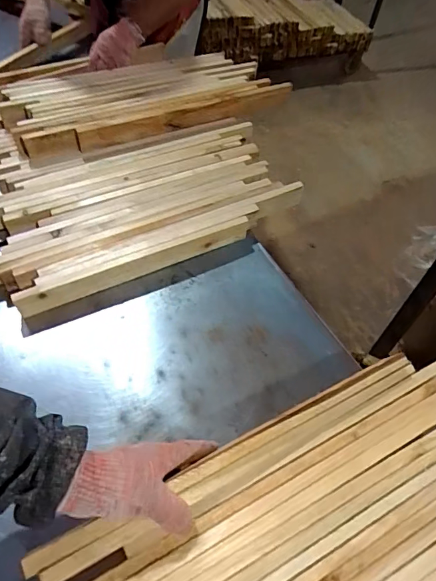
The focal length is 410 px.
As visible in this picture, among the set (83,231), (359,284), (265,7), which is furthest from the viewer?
(265,7)

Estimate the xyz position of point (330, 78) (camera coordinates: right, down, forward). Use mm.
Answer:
(698, -1318, 2506)

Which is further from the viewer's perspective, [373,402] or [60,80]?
[60,80]

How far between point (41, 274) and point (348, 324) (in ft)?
3.521

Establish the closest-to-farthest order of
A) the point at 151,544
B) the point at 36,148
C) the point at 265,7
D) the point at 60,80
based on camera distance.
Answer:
the point at 151,544, the point at 36,148, the point at 60,80, the point at 265,7

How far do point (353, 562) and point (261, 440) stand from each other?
0.148 metres

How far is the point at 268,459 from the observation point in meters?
0.488

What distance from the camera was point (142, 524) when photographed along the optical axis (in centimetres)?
43.0

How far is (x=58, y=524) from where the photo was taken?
48.9cm

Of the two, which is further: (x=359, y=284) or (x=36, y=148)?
(x=359, y=284)

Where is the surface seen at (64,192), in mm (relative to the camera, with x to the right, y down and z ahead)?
(-272, -176, 728)

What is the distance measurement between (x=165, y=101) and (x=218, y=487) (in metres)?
0.703

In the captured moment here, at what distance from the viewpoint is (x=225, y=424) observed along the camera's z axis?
0.568 meters

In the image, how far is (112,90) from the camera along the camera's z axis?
32.90 inches

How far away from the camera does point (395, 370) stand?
1.826 feet

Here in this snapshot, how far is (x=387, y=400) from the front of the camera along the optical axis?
0.549m

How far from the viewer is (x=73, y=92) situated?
2.730 feet

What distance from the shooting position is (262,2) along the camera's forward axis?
2.129m

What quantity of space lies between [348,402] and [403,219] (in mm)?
1574

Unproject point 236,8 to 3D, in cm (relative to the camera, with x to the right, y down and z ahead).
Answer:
(9.5, -143.5, 204.1)

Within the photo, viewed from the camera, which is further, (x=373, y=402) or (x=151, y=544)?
(x=373, y=402)

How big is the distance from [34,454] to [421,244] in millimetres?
1048

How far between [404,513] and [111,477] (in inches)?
12.79
